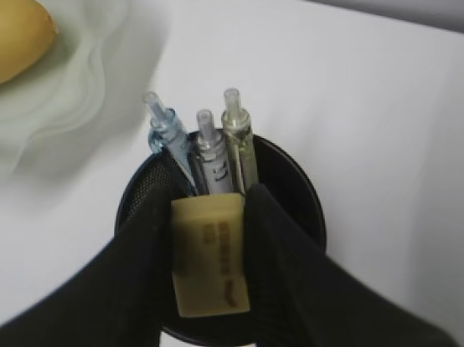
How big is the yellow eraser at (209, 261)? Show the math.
True size ~ 3.2 cm
Edges: (206, 195), (212, 315)
Size in pixels = sqrt((212 - 206)**2 + (315 - 195)**2) = 120 px
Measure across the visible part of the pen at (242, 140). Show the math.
True size ~ 1.0 cm
Edges: (226, 143), (252, 139)
Size in pixels = sqrt((252 - 226)**2 + (143 - 139)**2) = 26 px
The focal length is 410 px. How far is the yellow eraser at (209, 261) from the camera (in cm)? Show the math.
Depth = focal length * true size / size in pixels = 410 * 3.2 / 120 = 10.9 cm
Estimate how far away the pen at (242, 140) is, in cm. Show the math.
Depth = focal length * true size / size in pixels = 410 * 1.0 / 26 = 15.8 cm
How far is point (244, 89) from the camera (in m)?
0.275
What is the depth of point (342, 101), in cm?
26.1
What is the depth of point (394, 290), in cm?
22.2
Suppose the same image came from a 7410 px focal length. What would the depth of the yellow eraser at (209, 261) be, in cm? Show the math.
Depth = focal length * true size / size in pixels = 7410 * 3.2 / 120 = 197.6 cm
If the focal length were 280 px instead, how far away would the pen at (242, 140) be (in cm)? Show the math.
Depth = focal length * true size / size in pixels = 280 * 1.0 / 26 = 10.8 cm
